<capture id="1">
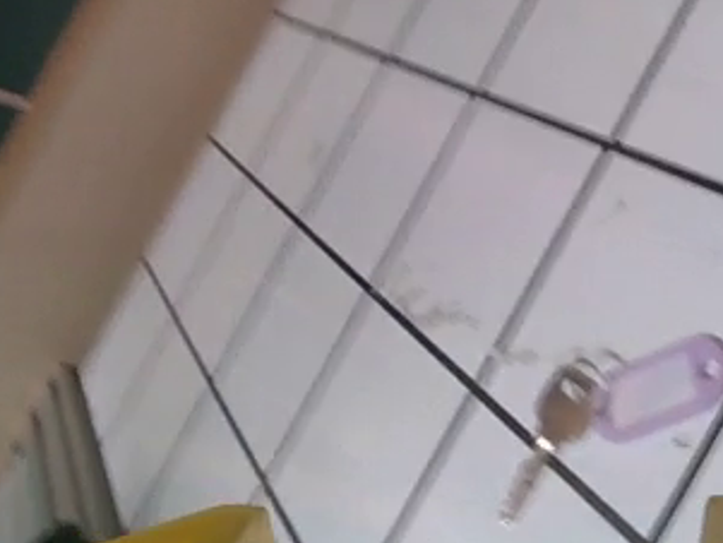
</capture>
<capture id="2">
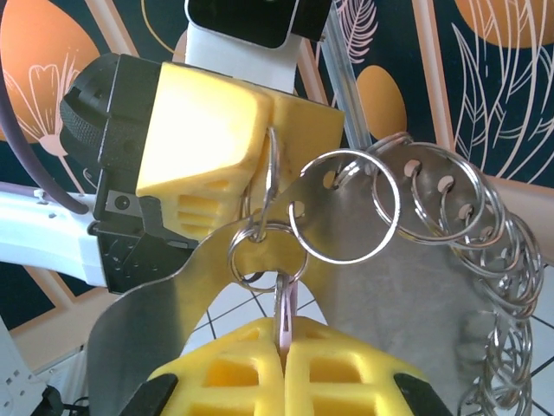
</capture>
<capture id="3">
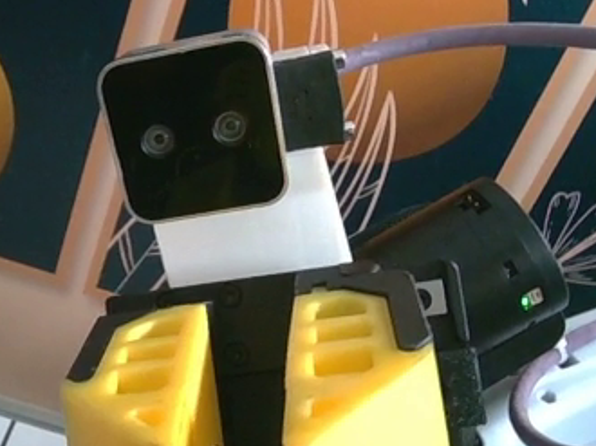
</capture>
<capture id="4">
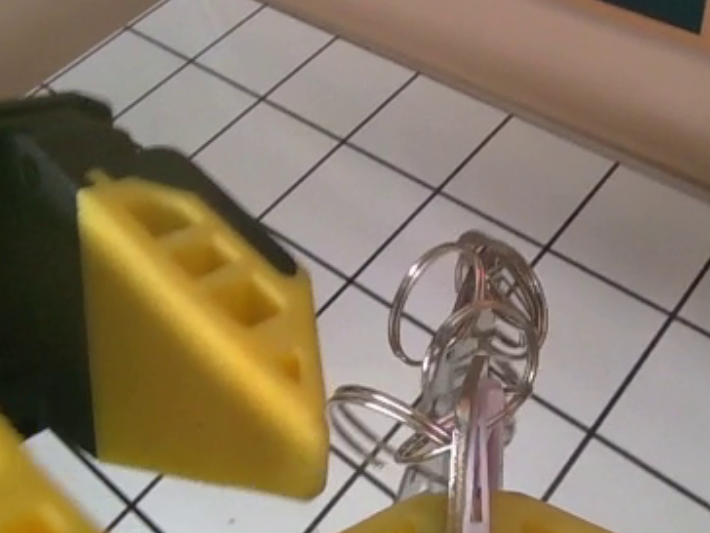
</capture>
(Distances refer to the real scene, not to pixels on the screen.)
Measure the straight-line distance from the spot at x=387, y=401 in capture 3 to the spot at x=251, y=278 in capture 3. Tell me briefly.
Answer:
Around 7.1 cm, point to point.
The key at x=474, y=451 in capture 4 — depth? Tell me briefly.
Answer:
That's 8.0 cm.
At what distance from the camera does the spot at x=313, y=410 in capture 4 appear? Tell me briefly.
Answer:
Somewhere near 12.0 cm.
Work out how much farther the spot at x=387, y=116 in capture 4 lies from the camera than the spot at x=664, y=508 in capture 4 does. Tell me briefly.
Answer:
23.3 cm farther.
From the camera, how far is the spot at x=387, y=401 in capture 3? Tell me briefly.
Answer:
It's about 11.6 cm away.
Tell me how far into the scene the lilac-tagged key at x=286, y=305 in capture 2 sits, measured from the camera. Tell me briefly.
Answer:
8.1 cm.
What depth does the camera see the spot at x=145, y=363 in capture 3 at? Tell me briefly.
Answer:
It's about 13.5 cm away.
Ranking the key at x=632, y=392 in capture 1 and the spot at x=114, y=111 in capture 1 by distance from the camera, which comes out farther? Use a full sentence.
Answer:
The spot at x=114, y=111 in capture 1 is the more distant one.
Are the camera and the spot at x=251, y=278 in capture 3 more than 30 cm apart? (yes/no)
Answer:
No.
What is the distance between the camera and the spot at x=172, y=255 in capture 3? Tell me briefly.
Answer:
Maybe 19.1 cm.
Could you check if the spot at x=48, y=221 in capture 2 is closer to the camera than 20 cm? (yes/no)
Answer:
No.
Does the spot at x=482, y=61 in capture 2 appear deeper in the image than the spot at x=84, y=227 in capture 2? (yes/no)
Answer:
Yes.
